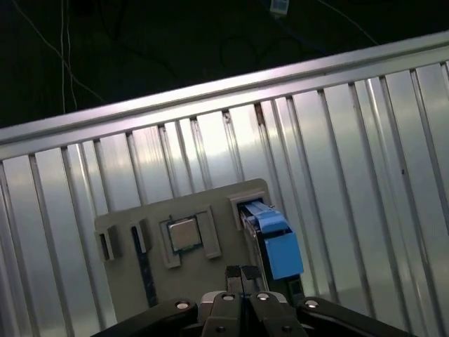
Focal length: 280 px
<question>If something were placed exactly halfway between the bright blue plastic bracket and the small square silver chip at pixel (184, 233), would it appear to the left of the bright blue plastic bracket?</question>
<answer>yes</answer>
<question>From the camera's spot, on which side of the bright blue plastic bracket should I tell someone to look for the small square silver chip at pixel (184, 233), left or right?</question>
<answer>left</answer>
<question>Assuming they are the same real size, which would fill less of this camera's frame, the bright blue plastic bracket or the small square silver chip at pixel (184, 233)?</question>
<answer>the small square silver chip</answer>
